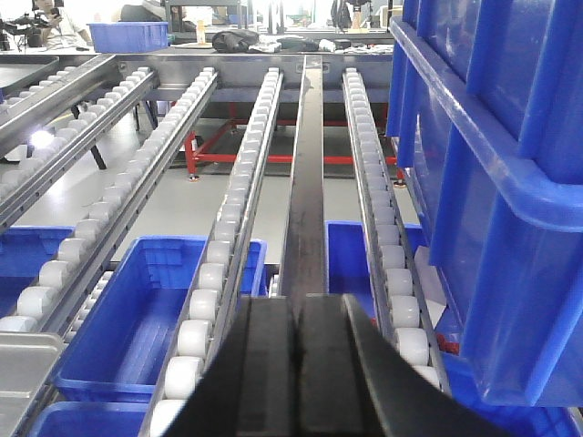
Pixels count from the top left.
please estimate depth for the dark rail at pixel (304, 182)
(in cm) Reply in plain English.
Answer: From the lens, the dark rail at pixel (304, 182) is about 57.9 cm away.
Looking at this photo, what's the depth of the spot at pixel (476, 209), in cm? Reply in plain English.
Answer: From where the picture was taken, the spot at pixel (476, 209) is about 31.7 cm away.
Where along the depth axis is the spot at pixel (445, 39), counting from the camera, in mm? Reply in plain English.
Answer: The z-distance from the camera to the spot at pixel (445, 39) is 402 mm.
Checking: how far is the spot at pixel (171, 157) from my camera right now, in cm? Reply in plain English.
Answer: From the viewpoint of this photo, the spot at pixel (171, 157) is 73.3 cm away.
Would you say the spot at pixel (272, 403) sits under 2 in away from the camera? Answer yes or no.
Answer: no
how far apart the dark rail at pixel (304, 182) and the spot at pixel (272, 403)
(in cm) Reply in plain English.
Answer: A string stretched from the dark rail at pixel (304, 182) to the spot at pixel (272, 403) would measure 50.6 cm.
